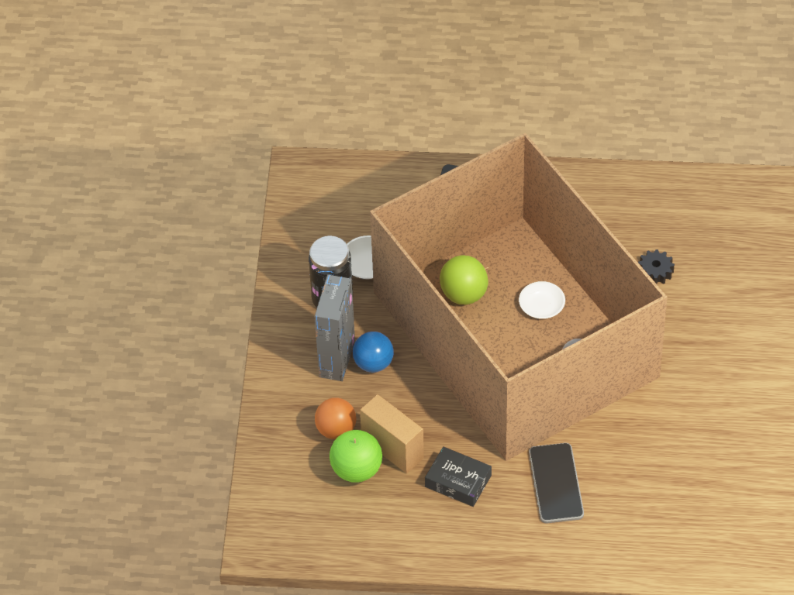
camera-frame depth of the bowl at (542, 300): 4.71 meters
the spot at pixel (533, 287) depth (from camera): 4.71 meters
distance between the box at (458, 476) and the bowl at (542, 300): 0.39 meters
